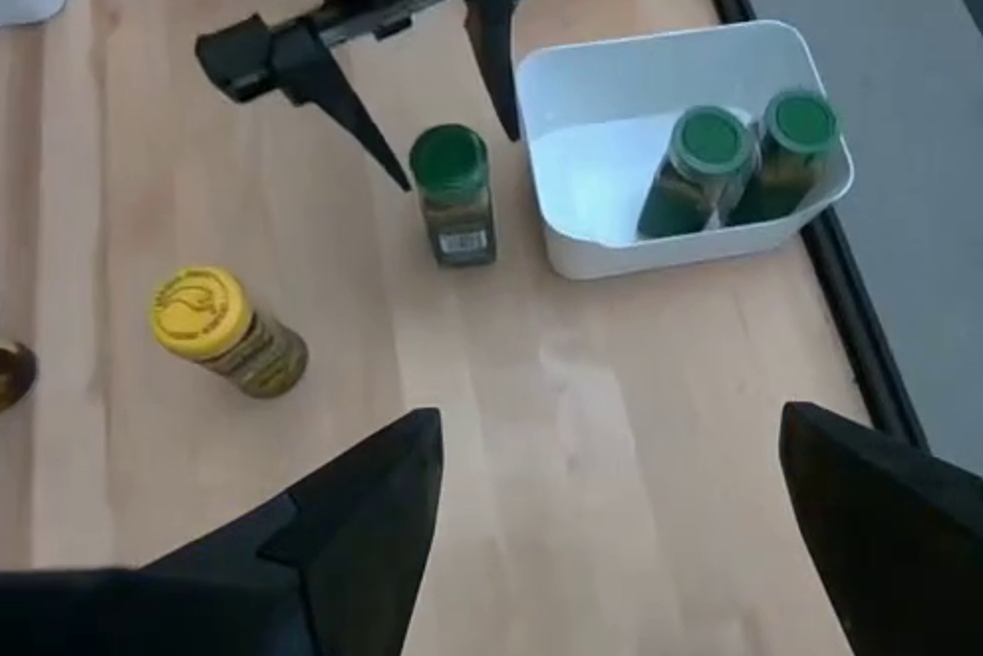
I need to line up with the green-lidded jar at 451,152. How far sideways? Report lengths in centimetres. -> Left 6.2 cm
Give the horizontal offset in the image from the fingertips to the yellow-lidded jar at 213,330. Report lengths in centimetres. -> Left 17.6 cm
gap between jaw tips and the white tray at 610,90? Report lengths in centimetres. -> Around 39.4 cm
Tell me whether the green-lidded jar at 451,152 is above or below the gripper axis in the wrist view, and how far. Report lengths in centimetres. -> Up 2.0 cm
how far left right up down to get on the green lid at 801,116
Report lengths in centimetres. -> Right 13.7 cm, up 3.8 cm
